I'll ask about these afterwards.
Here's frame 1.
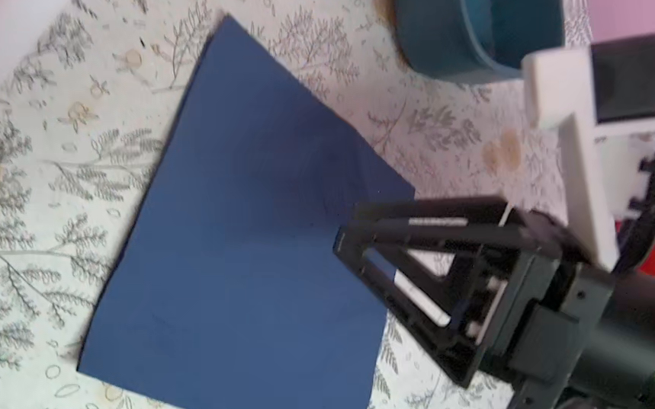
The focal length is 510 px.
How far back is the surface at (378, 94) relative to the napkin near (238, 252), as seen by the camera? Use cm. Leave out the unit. 10.3
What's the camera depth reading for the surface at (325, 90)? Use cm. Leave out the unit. 35.8
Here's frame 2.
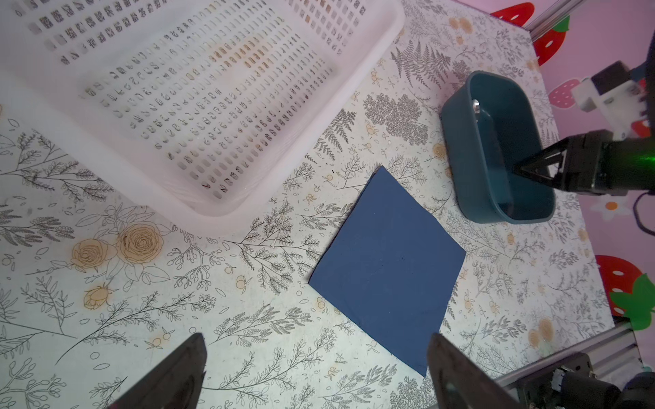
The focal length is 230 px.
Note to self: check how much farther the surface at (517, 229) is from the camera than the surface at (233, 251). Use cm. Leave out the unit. 17.8
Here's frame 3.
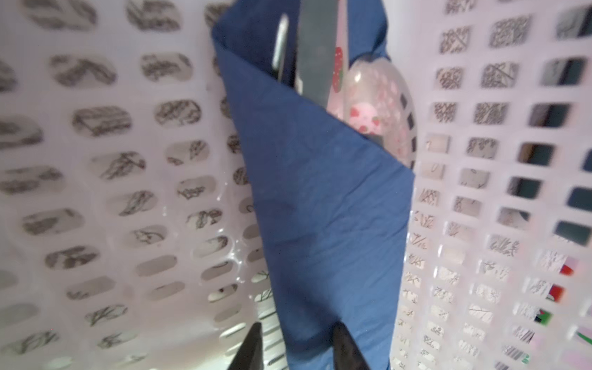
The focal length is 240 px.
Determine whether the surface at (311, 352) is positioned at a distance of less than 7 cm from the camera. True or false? False.
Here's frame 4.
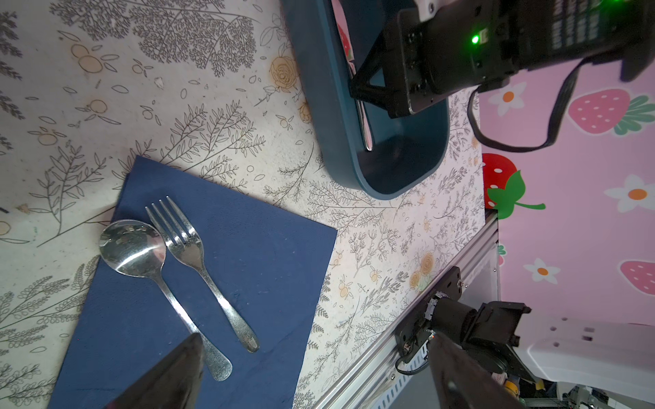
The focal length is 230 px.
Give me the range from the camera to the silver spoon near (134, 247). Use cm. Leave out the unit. 16.3
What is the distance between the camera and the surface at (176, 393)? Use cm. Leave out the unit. 7.5
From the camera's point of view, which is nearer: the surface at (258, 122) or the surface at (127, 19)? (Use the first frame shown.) surface at (127, 19)
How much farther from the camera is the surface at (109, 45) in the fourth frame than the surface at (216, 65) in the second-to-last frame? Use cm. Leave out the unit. 8.6
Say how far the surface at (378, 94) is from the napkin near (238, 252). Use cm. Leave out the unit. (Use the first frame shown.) 17.2
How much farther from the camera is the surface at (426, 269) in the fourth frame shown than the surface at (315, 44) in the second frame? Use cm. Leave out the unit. 5.5
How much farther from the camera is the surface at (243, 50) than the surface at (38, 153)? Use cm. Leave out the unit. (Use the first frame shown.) 8.5
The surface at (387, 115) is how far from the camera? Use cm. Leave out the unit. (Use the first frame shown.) 40.3
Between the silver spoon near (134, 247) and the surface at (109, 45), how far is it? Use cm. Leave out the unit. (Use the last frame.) 12.9
